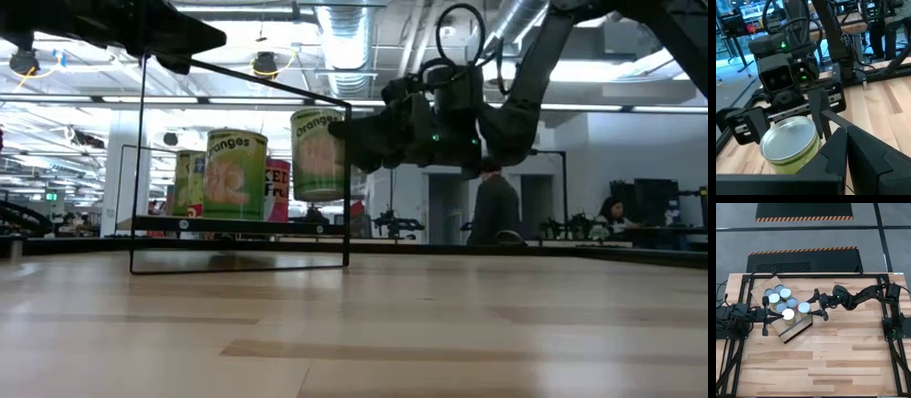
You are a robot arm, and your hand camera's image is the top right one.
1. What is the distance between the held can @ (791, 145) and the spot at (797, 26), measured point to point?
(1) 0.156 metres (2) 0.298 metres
(2)
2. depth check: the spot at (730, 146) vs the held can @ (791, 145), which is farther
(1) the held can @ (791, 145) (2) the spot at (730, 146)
(2)
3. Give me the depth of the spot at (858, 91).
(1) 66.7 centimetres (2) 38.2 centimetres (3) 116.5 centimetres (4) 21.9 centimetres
(1)
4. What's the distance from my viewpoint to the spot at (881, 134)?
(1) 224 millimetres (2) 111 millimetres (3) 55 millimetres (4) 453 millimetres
(4)
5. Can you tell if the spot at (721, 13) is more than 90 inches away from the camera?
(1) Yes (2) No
(1)
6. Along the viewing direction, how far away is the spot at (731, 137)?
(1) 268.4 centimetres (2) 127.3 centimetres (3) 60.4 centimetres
(3)
